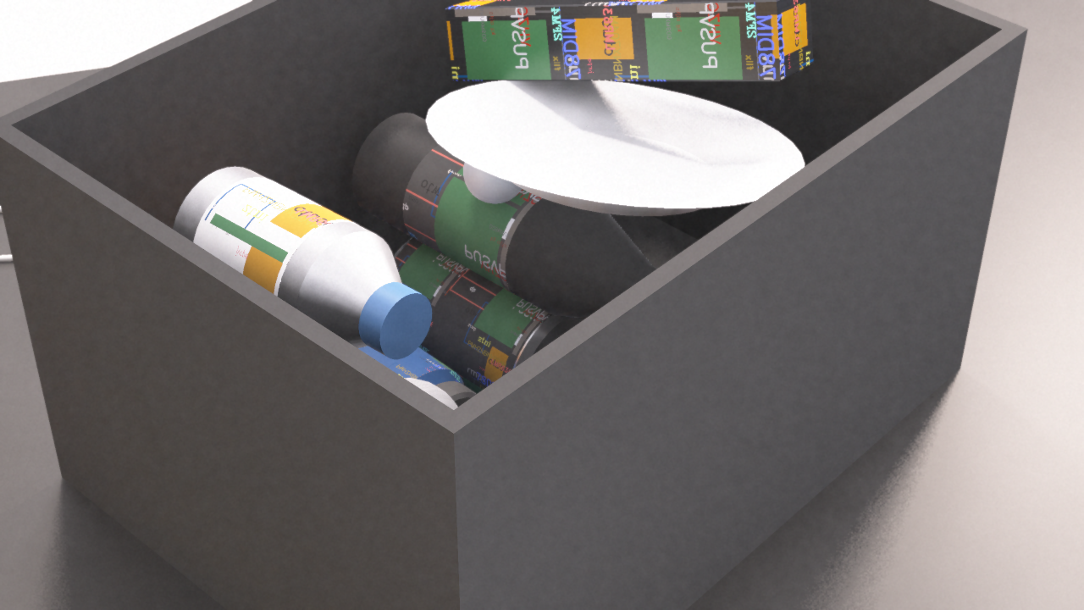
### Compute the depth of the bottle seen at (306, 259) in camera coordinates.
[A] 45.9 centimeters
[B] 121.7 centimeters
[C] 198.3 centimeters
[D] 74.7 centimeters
D

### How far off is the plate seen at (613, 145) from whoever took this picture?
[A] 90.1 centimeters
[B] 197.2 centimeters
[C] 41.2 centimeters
A

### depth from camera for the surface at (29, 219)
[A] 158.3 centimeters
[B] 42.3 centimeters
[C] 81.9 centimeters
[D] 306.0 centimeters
C

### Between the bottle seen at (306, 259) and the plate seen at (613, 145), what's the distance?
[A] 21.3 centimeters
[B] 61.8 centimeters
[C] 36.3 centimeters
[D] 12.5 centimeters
A

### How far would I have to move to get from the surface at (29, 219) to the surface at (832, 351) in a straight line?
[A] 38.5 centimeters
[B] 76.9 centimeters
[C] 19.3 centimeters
A

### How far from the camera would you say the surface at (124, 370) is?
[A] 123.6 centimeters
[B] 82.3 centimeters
B

